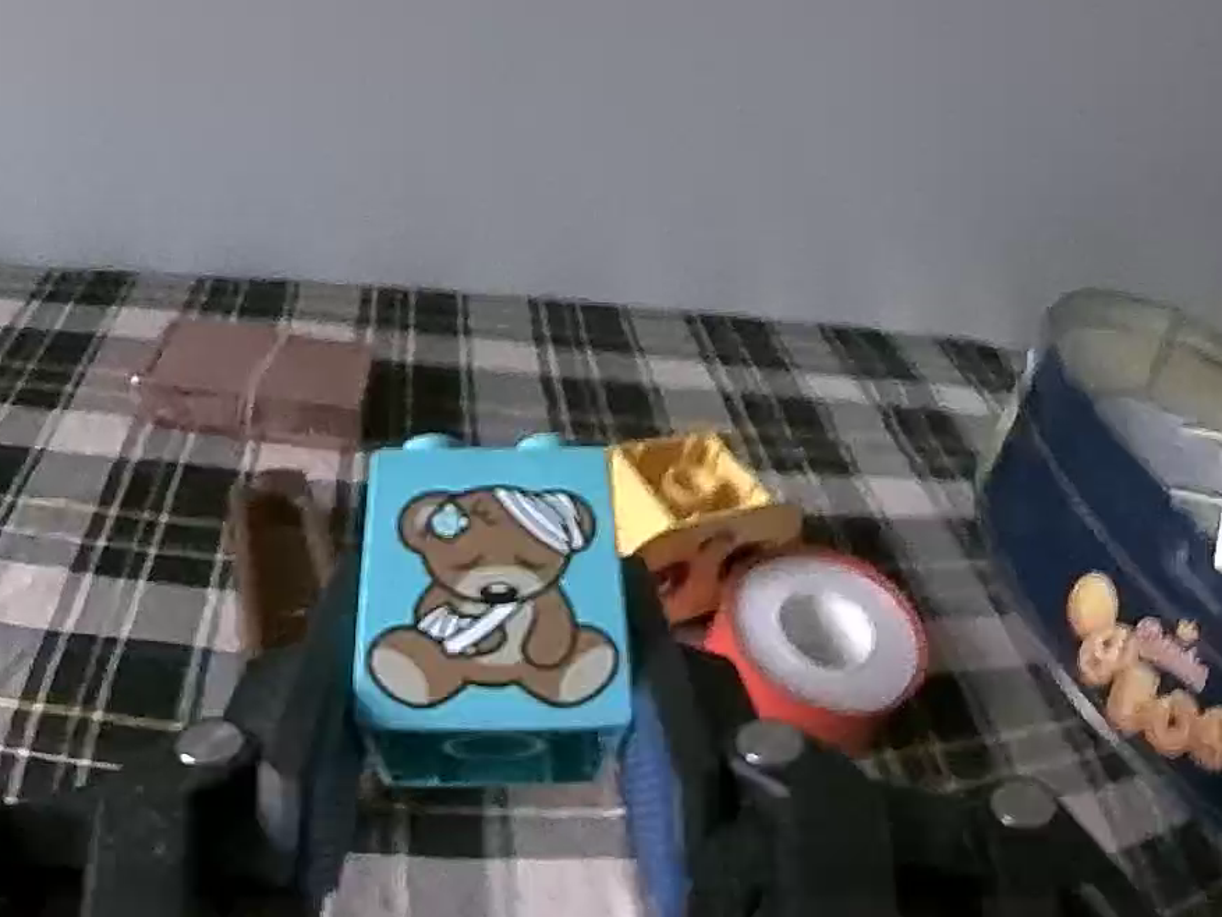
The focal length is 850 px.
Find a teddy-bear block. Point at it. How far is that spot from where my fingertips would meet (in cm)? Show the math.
Where the fingertips would meet: at (487, 591), depth ≈ 13.1 cm
Teddy-bear block: at (495, 632), depth ≈ 9.4 cm
Ahead = object depth - fingertip depth = 9.4 - 13.1 = -3.7 cm
Right of the fingertips ≈ 0.1 cm
Down from the fingertips ≈ -0.5 cm
Distance = √(ahead² + right² + down²) = √((-3.7)² + 0.1² + (-0.5)²) = 3.7 cm
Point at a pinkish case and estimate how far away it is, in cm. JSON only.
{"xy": [247, 379], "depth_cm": 25.8}
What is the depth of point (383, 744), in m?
0.092
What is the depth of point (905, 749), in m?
0.186
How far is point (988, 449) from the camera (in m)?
0.290
